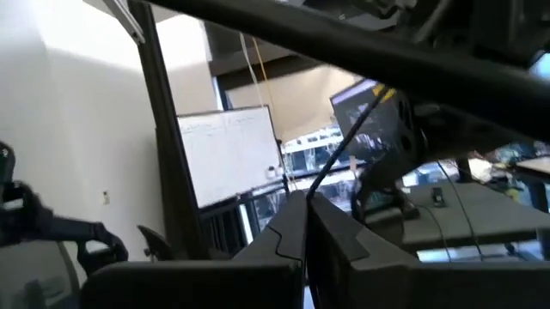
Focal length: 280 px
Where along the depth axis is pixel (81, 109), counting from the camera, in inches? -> 90.6 inches
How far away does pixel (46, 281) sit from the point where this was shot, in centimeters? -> 197.4 centimeters
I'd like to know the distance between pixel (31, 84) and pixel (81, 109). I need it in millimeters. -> 414 millimeters
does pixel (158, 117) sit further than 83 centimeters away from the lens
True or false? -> false
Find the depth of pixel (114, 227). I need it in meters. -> 2.407 meters
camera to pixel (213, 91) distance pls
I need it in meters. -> 3.212 meters
